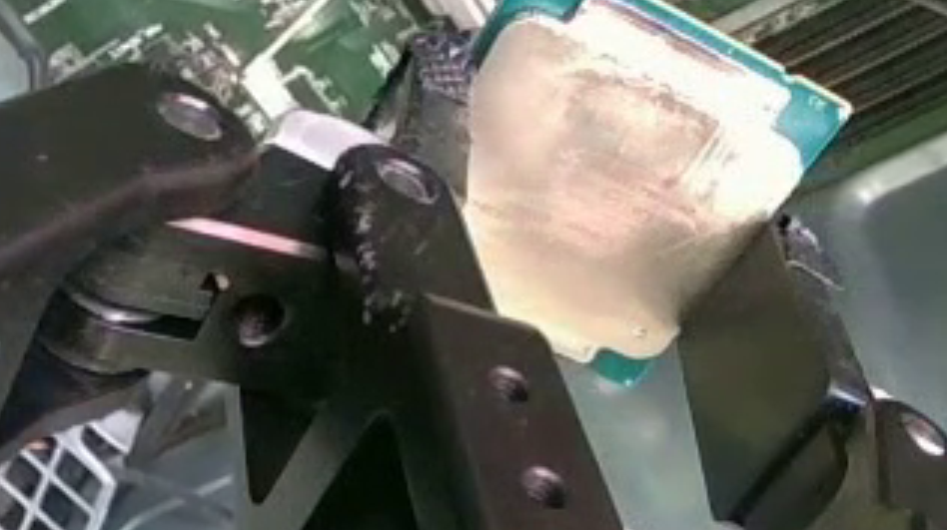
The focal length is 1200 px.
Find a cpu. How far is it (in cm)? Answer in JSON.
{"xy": [624, 181], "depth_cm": 14.5}
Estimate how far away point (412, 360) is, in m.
0.088
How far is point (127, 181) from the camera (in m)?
0.092
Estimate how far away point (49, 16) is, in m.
0.289
